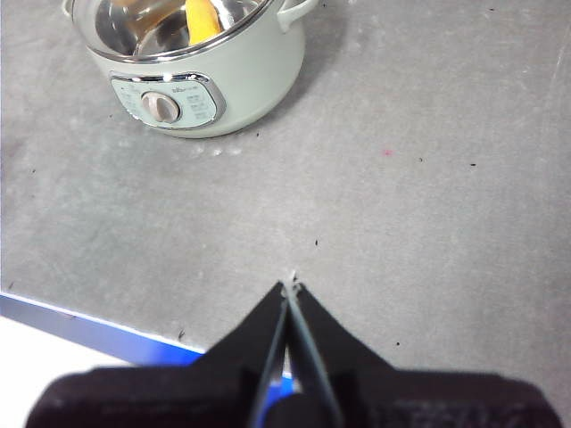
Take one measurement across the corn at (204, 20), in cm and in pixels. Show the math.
True span ≈ 4.0 cm
Opposite edges: (186, 23), (219, 18)
Span in pixels = √((219 - 186)² + (23 - 18)²) = 33 px
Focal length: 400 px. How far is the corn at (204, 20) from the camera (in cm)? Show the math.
Distance = focal length · true span / span in pixels = 400 · 4.0 / 33 = 48.5 cm
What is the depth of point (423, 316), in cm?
36.2
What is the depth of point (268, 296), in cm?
11.3
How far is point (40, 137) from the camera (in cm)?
54.9
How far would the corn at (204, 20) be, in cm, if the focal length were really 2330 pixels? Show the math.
Distance = focal length · true span / span in pixels = 2330 · 4.0 / 33 = 282.4 cm
